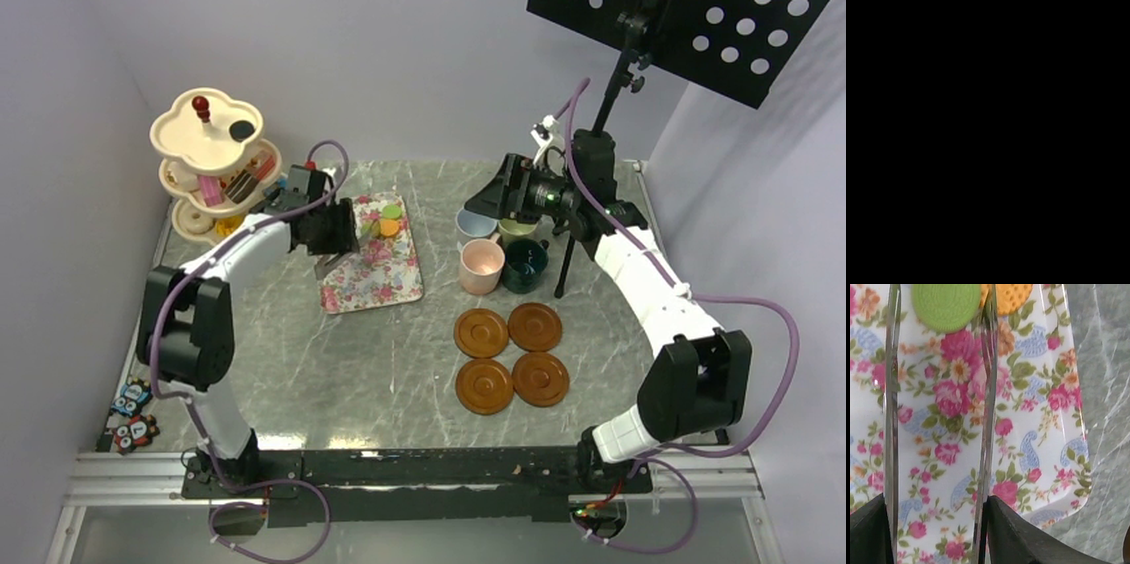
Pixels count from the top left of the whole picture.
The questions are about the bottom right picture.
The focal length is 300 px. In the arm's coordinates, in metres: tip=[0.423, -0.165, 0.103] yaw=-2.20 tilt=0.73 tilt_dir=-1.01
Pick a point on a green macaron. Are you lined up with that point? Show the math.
Green macaron: at (946, 300)
Where the gripper would land, going straight down: (910, 465)
Error right in the image ≈ 0.024 m
Error up in the image ≈ 0.113 m
Image right, in the arm's axes = (cos(yaw), sin(yaw)) = (cos(-2.20), sin(-2.20)) = (-0.589, -0.808)
Image up, in the arm's axes = (-sin(yaw), cos(yaw)) = (0.808, -0.589)
Move = error right × image right + error up × image up = 0.024 × (-0.589, -0.808) + 0.113 × (0.808, -0.589) = (0.077, -0.086) m
New position = tip + move = (0.423, -0.165) + (0.077, -0.086) = (0.500, -0.251) m
Distance to move = √(0.077² + (-0.086)²) = 0.115 m
Lined up (within 0.02 m)? 0.115 ≥ 0.02, so no
